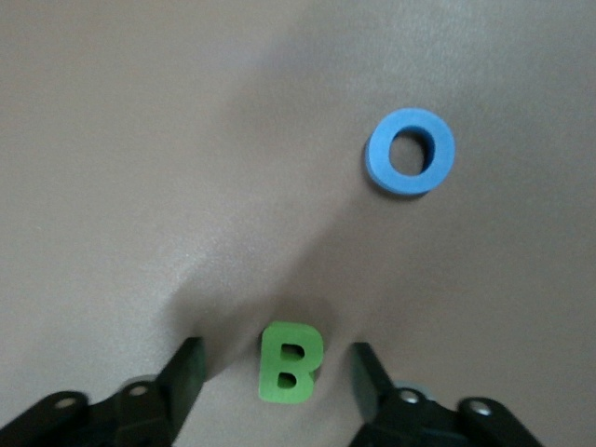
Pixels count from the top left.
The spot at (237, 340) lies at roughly 6.0 inches from the camera.
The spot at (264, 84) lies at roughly 5.7 inches from the camera.
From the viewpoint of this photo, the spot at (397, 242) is 5.8 inches away.
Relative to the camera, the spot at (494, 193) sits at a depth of 5.7 inches.
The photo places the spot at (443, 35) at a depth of 5.5 inches.
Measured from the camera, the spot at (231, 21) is 5.6 inches away.
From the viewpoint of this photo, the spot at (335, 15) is 5.6 inches away.
